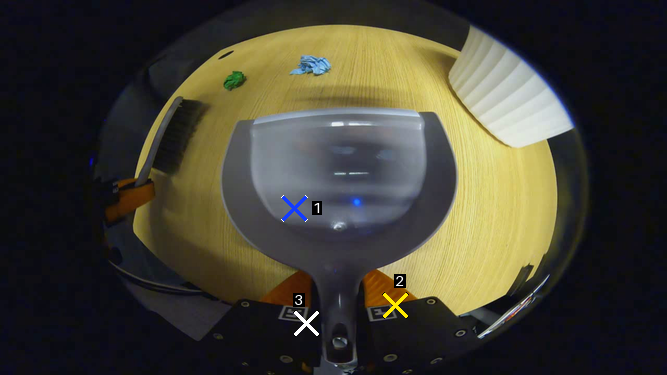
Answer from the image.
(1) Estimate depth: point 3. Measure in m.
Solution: 0.057
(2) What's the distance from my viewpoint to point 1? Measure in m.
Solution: 0.150
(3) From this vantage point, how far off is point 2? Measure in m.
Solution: 0.067
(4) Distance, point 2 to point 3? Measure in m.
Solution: 0.044
